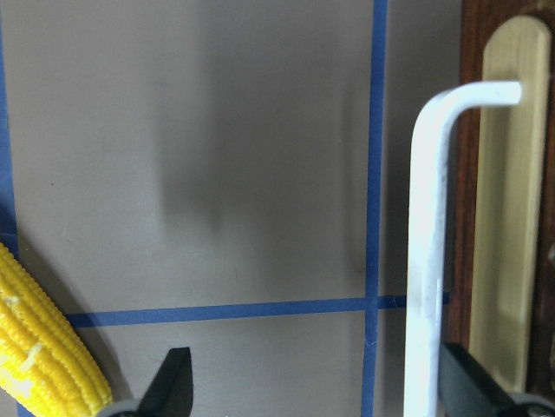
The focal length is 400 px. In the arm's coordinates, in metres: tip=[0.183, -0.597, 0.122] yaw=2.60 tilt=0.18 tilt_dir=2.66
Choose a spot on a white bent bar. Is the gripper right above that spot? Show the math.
White bent bar: pixel (429, 261)
Spot straight below the gripper: (266, 273)
Offset right in the image ≈ 0.035 m
Offset up in the image ≈ 0.042 m
Image right, in the arm's axes = (cos(yaw), sin(yaw)) = (cos(2.60), sin(2.60)) = (-0.857, 0.516)
Image up, in the arm's axes = (-sin(yaw), cos(yaw)) = (-0.516, -0.857)
Move = offset right × image right + offset up × image up = 0.035 × (-0.857, 0.516) + 0.042 × (-0.516, -0.857) = (-0.052, -0.018) m
Target = tip + move = (0.183, -0.597) + (-0.052, -0.018) = (0.131, -0.615) m
Length of the move = √((-0.052)² + (-0.018)²) = 0.055 m
Lined up (within 0.02 m)? 0.055 ≥ 0.02, so no
